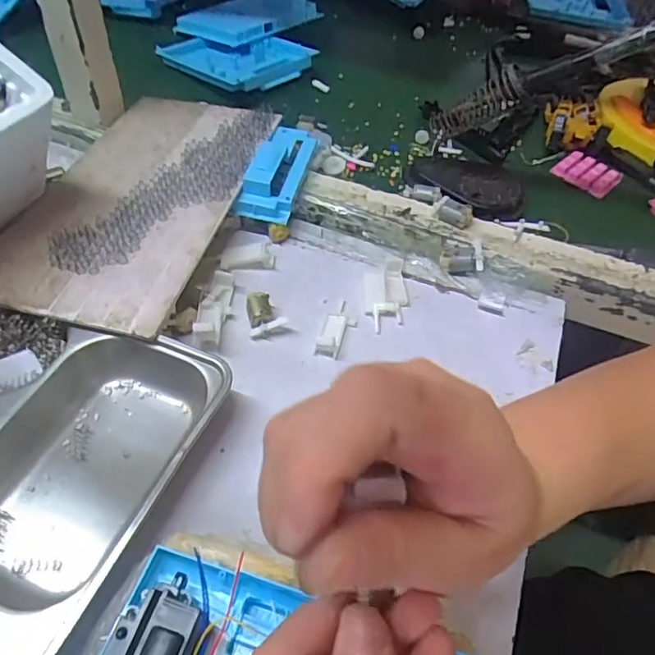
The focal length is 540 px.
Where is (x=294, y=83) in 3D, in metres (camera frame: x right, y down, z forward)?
(-0.039, -0.290, 0.643)

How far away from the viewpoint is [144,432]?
1.155 feet

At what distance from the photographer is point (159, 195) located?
0.44 meters

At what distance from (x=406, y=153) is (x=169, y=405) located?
1.203 ft

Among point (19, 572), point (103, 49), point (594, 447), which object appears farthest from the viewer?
point (103, 49)

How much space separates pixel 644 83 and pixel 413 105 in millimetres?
294

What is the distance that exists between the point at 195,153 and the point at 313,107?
199 mm

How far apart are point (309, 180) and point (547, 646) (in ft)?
1.39

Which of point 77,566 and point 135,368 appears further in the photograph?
point 135,368

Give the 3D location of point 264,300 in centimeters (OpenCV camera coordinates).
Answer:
(-4.8, -2.0, 41.6)

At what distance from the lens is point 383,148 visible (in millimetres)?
575

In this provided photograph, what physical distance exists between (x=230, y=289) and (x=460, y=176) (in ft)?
0.84

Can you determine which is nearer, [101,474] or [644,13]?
[101,474]

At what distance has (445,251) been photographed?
455 mm

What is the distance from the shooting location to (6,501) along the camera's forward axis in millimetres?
317

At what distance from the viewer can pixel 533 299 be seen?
44.9 cm

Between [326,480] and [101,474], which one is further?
[101,474]

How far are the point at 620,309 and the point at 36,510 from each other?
45.4 cm

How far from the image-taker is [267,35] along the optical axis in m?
0.69

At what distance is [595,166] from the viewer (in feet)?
1.86

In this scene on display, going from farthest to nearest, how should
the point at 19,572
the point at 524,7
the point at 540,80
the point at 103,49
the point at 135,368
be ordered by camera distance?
the point at 524,7
the point at 103,49
the point at 540,80
the point at 135,368
the point at 19,572

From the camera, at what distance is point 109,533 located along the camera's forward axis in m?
0.31

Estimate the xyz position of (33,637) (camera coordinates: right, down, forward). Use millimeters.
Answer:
(-138, 145, 254)
